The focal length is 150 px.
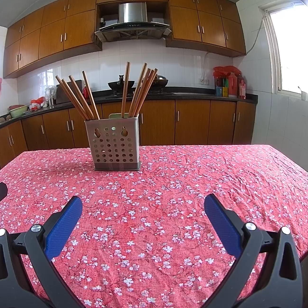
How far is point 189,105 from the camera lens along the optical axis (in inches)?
57.35

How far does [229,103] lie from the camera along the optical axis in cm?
148.8

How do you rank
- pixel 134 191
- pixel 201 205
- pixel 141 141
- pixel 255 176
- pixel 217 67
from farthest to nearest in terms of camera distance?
pixel 217 67 > pixel 141 141 > pixel 255 176 > pixel 134 191 > pixel 201 205

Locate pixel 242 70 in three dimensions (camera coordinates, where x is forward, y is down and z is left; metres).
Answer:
(1.620, -1.212, -1.335)

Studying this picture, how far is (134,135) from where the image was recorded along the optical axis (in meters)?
0.342

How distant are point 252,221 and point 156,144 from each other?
1422 millimetres

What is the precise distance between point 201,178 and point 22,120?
6.562 feet

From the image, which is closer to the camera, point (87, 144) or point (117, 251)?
point (117, 251)

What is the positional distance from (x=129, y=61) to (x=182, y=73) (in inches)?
28.94

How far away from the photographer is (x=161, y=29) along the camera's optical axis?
1244mm

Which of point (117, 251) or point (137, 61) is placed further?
point (137, 61)

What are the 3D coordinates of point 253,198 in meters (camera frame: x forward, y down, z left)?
(0.261, 0.098, -0.224)

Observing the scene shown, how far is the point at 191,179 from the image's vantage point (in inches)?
13.62

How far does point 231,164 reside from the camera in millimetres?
408

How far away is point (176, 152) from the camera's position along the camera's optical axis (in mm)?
487

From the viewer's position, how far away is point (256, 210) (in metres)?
0.229

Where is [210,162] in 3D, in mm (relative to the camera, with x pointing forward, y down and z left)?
(424, 26, -172)

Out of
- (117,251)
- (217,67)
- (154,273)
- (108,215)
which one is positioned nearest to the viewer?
(154,273)

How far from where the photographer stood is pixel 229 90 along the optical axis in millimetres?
1657

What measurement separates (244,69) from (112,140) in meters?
2.233

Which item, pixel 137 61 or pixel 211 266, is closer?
pixel 211 266

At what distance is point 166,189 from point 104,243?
0.172 metres

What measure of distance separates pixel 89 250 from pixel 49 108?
1765 millimetres
